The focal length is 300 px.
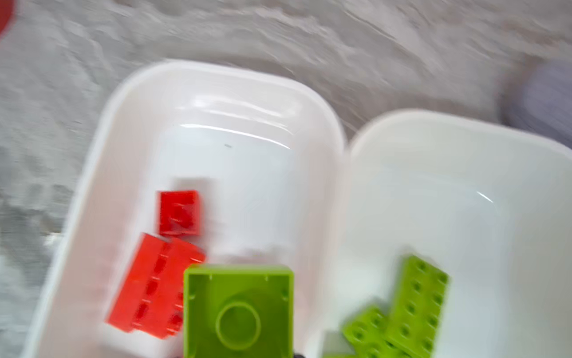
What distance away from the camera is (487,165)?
9.71 inches

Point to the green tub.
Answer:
(480, 128)

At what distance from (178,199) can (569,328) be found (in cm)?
26.8

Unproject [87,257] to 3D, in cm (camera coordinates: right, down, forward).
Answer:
(-13.6, 5.0, 18.1)

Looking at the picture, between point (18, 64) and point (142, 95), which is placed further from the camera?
point (18, 64)

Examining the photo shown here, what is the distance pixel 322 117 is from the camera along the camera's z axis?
211 mm

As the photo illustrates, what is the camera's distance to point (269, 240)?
242 millimetres

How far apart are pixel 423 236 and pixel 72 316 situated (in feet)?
0.884

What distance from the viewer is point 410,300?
0.227 m

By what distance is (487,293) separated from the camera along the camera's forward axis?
25.7cm

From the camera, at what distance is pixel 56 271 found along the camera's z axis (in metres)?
0.158

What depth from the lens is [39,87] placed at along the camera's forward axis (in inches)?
10.11

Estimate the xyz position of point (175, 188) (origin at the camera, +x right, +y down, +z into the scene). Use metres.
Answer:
(-0.096, 0.008, 0.244)

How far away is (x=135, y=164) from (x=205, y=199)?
0.062 meters

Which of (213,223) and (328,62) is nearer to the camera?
(213,223)

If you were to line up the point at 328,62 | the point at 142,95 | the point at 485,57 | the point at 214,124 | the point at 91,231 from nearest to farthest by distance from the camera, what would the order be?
the point at 91,231 → the point at 142,95 → the point at 214,124 → the point at 328,62 → the point at 485,57

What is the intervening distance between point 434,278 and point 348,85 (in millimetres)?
170

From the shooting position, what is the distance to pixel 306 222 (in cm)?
23.9
